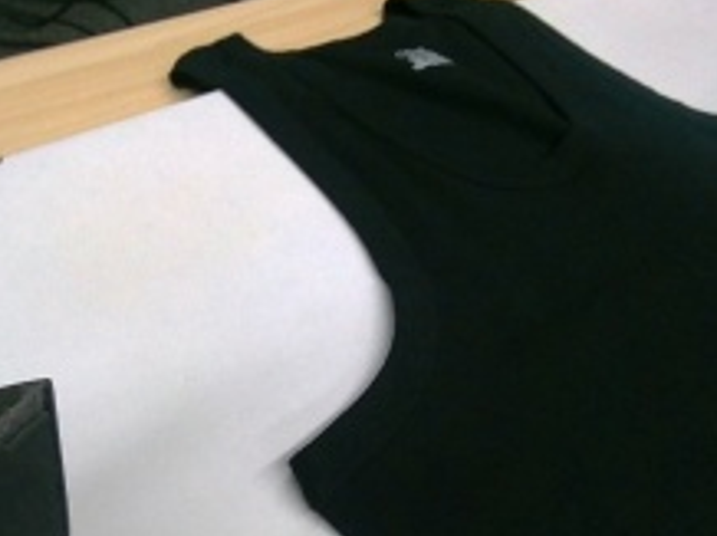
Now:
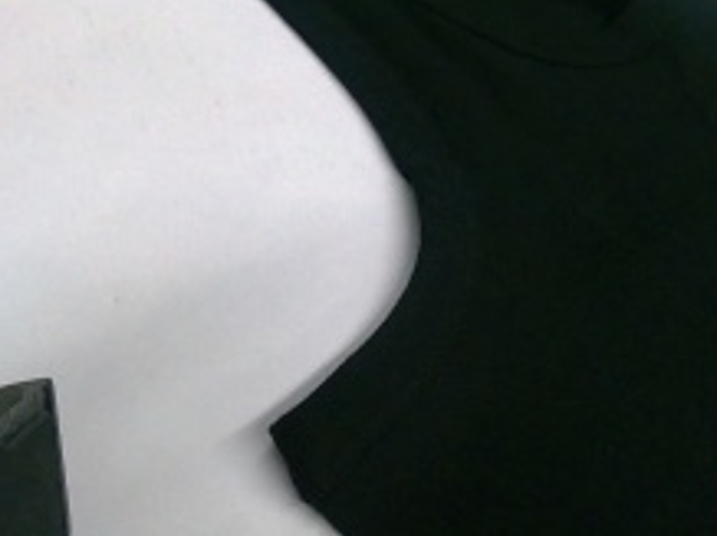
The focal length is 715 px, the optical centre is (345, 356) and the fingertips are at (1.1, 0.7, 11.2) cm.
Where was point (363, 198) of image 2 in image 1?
[356, 301]
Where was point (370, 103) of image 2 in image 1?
[363, 230]
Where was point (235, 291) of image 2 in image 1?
[264, 370]
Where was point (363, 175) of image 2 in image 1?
[357, 284]
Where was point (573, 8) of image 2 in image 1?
[521, 142]
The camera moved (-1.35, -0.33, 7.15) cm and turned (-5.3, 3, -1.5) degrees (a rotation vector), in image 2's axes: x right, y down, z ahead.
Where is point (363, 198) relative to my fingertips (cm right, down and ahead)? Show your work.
Same point in image 1: (356, 301)
Lens distortion: small
Corrected for the turn = (356, 301) rotated by (5.3, -3, 1.5) degrees = (321, 234)
Disparity in x = 321 - 363 = -42 px
Pixels from centre = 321 - 345 = -24 px
Depth = (focal length × move right - pixels from centre × move ahead) / disparity = (715 × (-1.35) - (-24) × 7.15) / (-42) = (-965.25 - (-171.6)) / (-42) = -793.65 / (-42) = 18.9 cm
Right of the camera = (x - centre x) × depth / focal length = (363 - 345) × 18.9 / 715 = 0.5 cm
Down from the camera = (y - centre y) × depth / focal length = (198 - 356) × 18.9 / 715 = -4.2 cm
From the fingertips = (right, down, depth) - fingertips = (0.5, -4.2, 18.9) - (1.1, 0.7, 11.2) = (-0.6, -4.9, 7.7) cm
Would closing now pinch that exact spot? no
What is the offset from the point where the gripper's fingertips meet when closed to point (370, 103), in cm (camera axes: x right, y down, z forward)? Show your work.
Same point in image 1: (363, 230)
Lens distortion: small
Corrected for the turn = (363, 230) rotated by (5.3, -3, 1.5) degrees = (330, 161)
Disparity in y = 161 - 103 = 58 px
Pixels from centre = 161 - 356 = -195 px
Depth = (focal length × move down - pixels from centre × move ahead) / disparity = (715 × (-0.33) - (-195) × 7.15) / 58 = (-235.95 - (-1394.25)) / 58 = 1158.3 / 58 = 20.0 cm
Right of the camera = (x - centre x) × depth / focal length = (370 - 345) × 20.0 / 715 = 0.7 cm
Down from the camera = (y - centre y) × depth / focal length = (103 - 356) × 20.0 / 715 = -7.1 cm
From the fingertips = (right, down, depth) - fingertips = (0.7, -7.1, 20.0) - (1.1, 0.7, 11.2) = (-0.4, -7.8, 8.8) cm
Would closing now pinch that exact spot? no
